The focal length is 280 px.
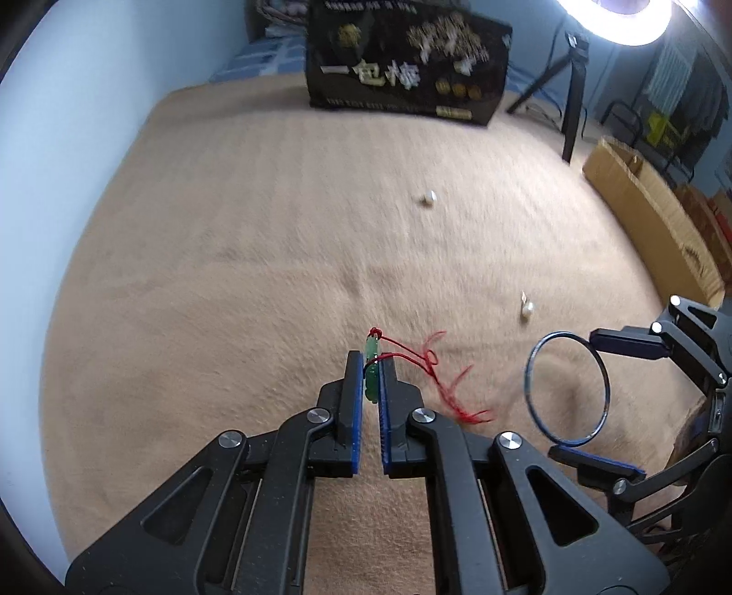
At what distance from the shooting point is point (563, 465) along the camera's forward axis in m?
0.11

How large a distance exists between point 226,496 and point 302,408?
8.6 cm

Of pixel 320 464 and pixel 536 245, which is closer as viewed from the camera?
pixel 320 464

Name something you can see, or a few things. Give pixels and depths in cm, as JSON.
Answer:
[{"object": "tan blanket", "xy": [256, 256], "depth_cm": 17.0}, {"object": "green pendant", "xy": [373, 368], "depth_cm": 11.4}]

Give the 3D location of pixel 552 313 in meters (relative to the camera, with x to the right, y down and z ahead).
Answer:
(0.131, 0.017, 0.168)

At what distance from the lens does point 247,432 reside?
120mm

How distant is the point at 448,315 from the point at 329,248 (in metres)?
0.08

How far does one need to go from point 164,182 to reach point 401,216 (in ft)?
0.73

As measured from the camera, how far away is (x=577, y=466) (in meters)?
0.09

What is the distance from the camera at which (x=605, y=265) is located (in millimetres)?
197

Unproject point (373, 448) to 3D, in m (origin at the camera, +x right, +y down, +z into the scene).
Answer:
(0.003, 0.079, 0.123)

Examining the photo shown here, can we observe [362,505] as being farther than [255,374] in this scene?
No

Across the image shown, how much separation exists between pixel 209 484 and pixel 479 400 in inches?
5.32

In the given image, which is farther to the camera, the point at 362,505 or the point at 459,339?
the point at 459,339

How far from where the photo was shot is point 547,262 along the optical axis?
19.0 centimetres

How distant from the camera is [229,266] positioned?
6.50 inches

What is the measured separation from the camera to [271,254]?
0.566ft

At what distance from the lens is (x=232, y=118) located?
0.26 meters
